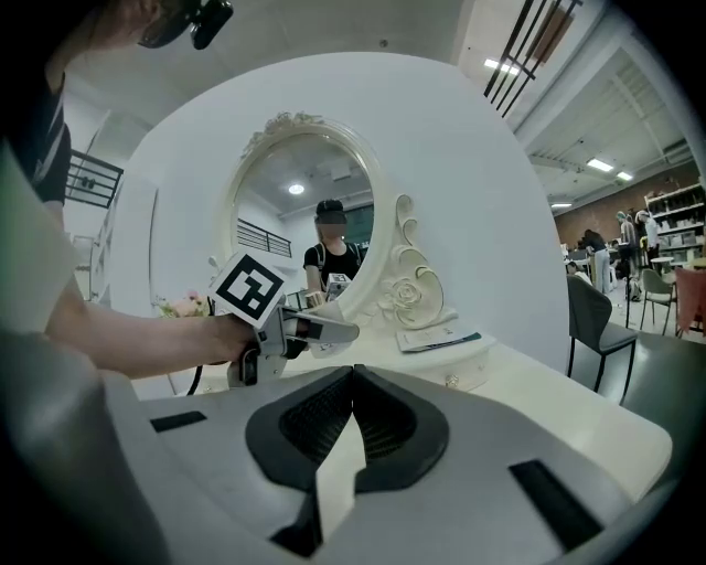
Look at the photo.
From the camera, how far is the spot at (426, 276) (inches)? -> around 13.8 inches
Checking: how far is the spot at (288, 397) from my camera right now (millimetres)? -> around 63 millimetres
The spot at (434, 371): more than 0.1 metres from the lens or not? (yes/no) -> yes
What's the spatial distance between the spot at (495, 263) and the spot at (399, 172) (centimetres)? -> around 35.5 centimetres
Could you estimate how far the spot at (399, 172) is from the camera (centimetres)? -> around 38.3 centimetres
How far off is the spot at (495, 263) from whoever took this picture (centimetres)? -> around 37.1 centimetres
